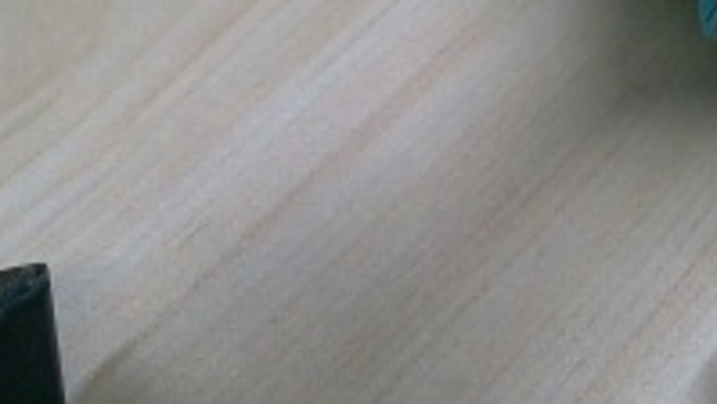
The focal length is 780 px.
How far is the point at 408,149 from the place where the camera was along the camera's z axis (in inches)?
4.55

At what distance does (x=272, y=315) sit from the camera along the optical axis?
0.104 meters

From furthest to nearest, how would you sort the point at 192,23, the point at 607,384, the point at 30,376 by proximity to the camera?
the point at 192,23 > the point at 607,384 > the point at 30,376

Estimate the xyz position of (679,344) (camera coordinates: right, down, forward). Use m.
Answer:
(0.042, 0.019, 0.102)

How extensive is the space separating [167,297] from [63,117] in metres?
0.034

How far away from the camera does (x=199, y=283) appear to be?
4.17 inches

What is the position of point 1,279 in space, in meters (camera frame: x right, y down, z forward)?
(-0.036, 0.008, 0.079)

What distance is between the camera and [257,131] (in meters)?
0.117

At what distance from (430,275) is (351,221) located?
0.014 m

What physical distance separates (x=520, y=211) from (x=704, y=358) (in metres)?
0.031

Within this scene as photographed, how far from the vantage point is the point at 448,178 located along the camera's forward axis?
113 mm

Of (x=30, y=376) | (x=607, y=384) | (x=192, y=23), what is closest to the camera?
(x=30, y=376)

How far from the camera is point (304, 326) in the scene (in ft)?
0.338

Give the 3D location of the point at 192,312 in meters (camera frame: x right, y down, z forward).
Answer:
(-0.022, 0.015, 0.104)

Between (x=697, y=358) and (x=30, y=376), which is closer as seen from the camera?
(x=30, y=376)

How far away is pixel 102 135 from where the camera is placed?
0.116 meters

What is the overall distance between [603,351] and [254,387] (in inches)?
1.80

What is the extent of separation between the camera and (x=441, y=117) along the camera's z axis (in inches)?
4.65

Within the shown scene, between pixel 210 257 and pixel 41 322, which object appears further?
pixel 210 257

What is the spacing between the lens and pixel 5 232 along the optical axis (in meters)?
0.109

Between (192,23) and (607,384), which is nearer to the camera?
(607,384)

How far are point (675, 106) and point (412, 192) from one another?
44mm

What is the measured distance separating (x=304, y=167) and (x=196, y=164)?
0.051 ft
